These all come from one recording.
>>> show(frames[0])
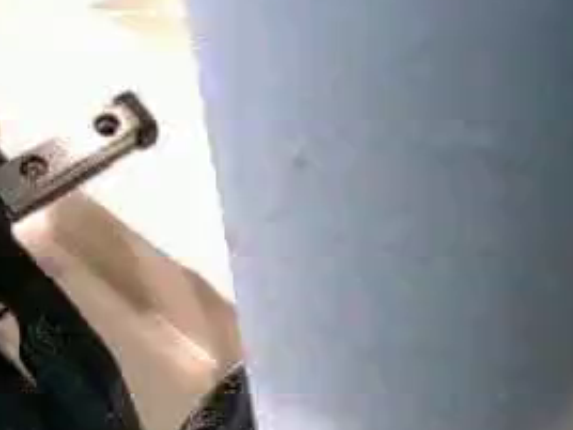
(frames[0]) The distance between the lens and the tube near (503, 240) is 46 mm.
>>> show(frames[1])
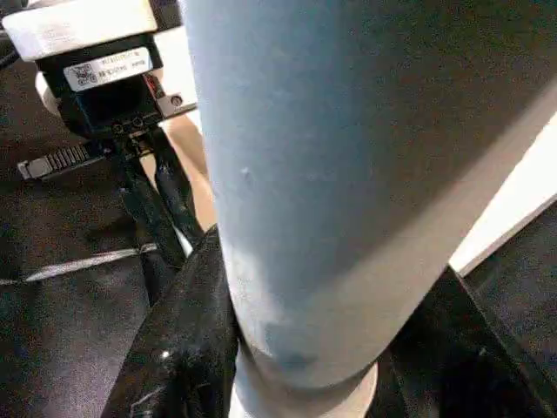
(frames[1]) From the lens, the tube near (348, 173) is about 46 mm away.
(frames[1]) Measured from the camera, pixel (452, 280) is 73 mm away.
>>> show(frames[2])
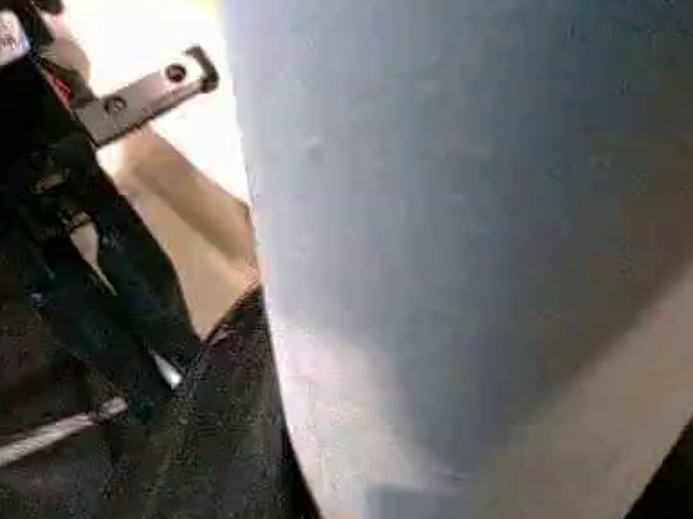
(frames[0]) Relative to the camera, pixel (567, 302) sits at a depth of 47 mm.
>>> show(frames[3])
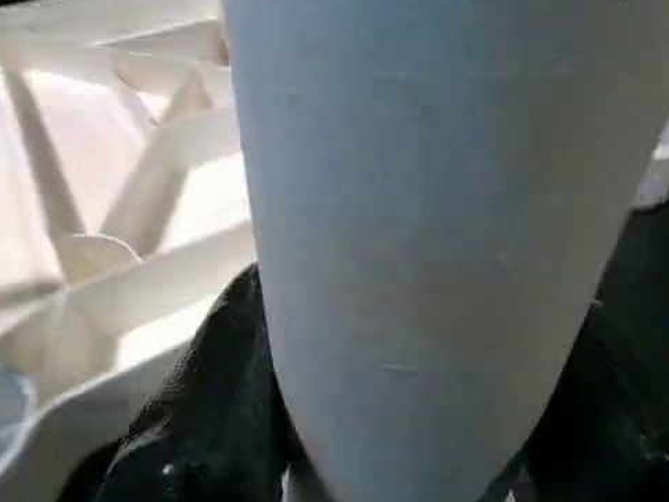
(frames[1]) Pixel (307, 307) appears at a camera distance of 64 mm.
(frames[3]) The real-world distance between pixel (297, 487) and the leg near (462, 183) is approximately 60 mm.
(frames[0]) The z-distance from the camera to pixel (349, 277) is 51 mm.
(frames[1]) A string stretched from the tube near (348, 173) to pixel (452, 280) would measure 44 mm.
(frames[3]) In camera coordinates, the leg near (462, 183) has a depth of 45 mm.
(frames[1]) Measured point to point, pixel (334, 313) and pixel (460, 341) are 24 mm apart.
